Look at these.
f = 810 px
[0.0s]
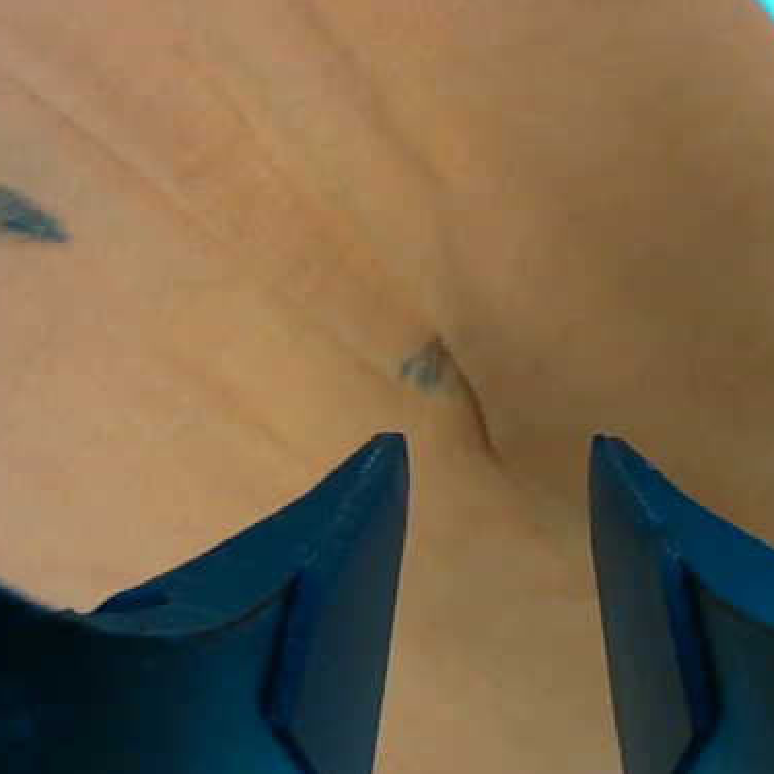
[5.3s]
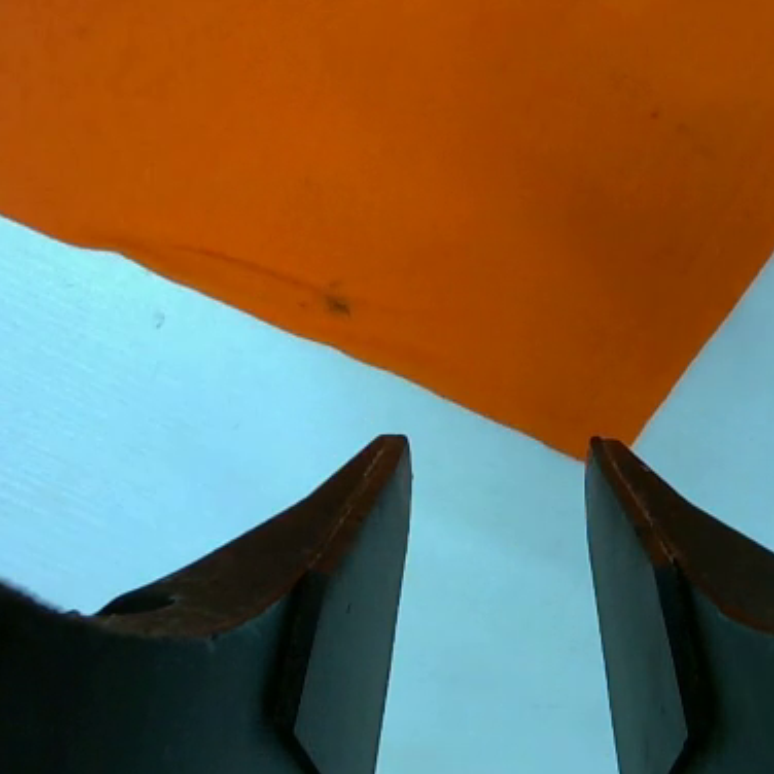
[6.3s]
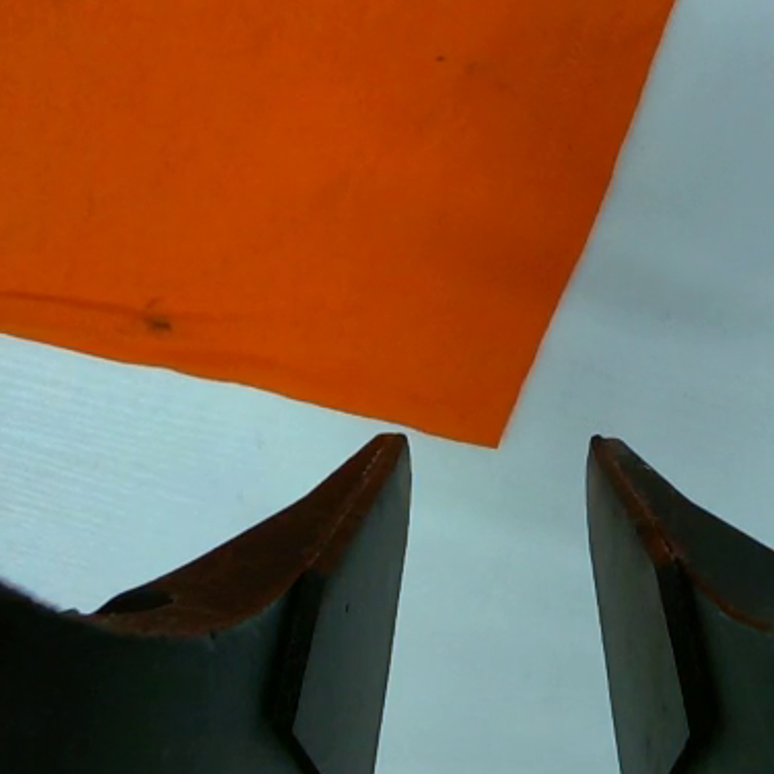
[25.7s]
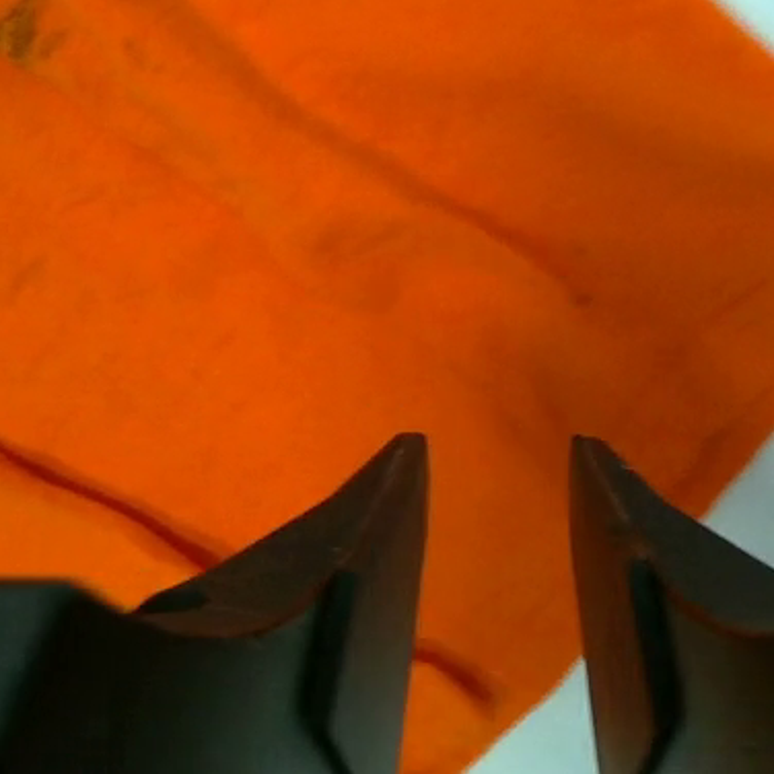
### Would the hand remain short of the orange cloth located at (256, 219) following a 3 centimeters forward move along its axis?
yes

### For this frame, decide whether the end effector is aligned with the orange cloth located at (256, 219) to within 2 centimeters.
no

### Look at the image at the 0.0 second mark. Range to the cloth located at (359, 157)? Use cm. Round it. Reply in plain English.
Close to 16 centimeters.

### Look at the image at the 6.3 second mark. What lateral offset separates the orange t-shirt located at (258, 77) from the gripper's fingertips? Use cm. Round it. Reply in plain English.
It comes to 6 centimeters left.

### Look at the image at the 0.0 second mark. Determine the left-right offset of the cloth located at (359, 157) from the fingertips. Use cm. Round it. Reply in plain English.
Looks like 3 centimeters left.

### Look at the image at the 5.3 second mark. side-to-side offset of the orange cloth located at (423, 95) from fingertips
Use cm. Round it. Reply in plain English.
2 centimeters left, roughly.

